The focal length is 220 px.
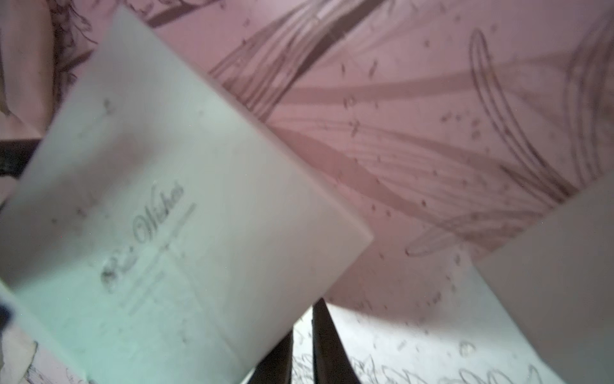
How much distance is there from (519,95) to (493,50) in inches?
0.59

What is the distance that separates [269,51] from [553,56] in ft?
0.297

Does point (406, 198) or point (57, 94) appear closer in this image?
point (406, 198)

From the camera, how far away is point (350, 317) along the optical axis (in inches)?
3.92

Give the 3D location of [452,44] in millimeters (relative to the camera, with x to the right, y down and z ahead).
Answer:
(48, -43, 69)

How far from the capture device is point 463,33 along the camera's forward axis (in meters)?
0.067

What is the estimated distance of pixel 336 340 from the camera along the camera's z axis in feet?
0.231

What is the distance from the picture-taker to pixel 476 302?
0.265ft

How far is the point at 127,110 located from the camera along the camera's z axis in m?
0.067

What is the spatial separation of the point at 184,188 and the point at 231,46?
0.063 meters

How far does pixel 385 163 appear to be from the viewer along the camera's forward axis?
0.269 feet

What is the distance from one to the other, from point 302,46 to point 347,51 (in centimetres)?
1.7

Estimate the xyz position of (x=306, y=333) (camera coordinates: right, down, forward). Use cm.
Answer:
(0.3, 6.9, 11.0)

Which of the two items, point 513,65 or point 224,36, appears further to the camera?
point 224,36

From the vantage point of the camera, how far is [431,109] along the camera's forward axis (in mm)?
74

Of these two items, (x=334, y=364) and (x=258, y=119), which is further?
(x=258, y=119)

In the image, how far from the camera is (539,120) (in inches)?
2.57

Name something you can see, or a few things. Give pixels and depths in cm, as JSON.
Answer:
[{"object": "box", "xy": [166, 216], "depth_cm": 6.5}]
